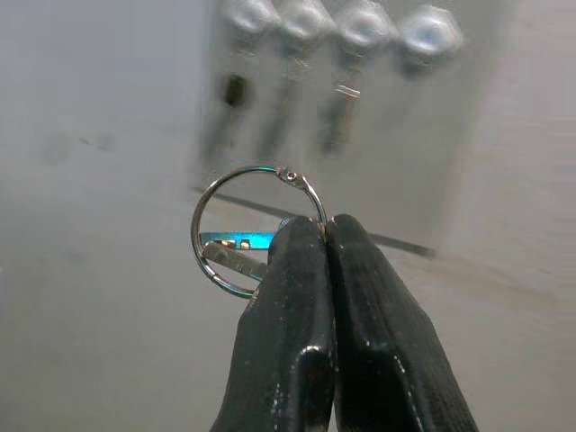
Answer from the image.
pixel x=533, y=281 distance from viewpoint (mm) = 369
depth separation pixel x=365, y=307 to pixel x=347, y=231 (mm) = 23
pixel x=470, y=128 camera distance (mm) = 356
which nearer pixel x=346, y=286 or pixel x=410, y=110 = pixel x=346, y=286
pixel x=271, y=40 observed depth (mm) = 386
